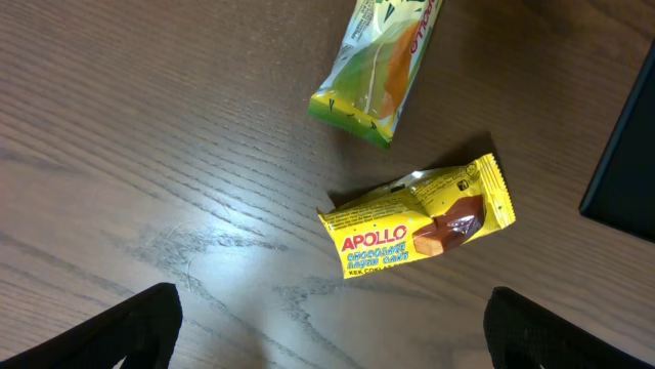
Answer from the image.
Of the point at (512, 109) and the point at (117, 321), nearest the camera position is the point at (117, 321).
